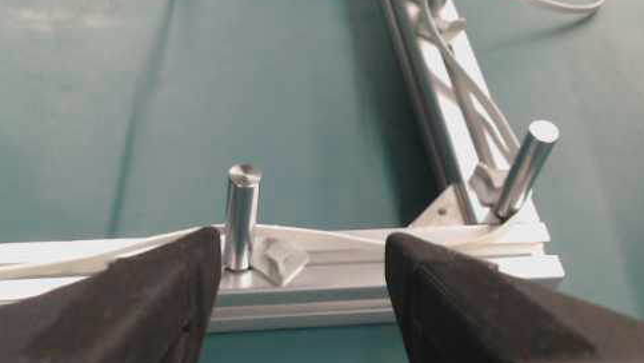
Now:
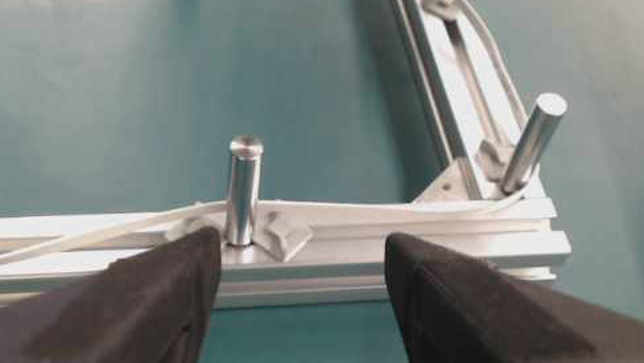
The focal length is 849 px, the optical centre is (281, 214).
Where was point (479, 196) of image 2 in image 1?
[474, 221]
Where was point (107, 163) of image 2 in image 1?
[107, 188]
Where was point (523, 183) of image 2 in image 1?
[516, 208]
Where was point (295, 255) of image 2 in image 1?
[293, 280]
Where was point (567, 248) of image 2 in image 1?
[560, 272]
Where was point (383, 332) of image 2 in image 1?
[380, 356]
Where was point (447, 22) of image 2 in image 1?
[442, 48]
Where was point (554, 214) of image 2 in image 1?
[547, 238]
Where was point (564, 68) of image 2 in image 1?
[558, 94]
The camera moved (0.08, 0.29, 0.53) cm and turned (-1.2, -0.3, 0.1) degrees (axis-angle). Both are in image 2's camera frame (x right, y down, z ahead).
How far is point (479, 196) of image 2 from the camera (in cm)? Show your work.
Match in image 1: (474, 221)
Lens distortion: small
With the camera's turn undone = (474, 221) rotated by (1.2, 0.3, -0.1) degrees = (479, 203)
Shift in y = 203 - 196 = 7 px, too small to triangulate
Depth by eye ≈ 37.8 cm
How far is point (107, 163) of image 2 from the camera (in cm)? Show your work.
Match in image 1: (107, 188)
Lens distortion: small
With the camera's turn undone = (107, 188) rotated by (1.2, 0.3, -0.1) degrees = (111, 171)
Shift in y = 171 - 163 = 8 px, too small to triangulate
Depth by eye ≈ 39.9 cm
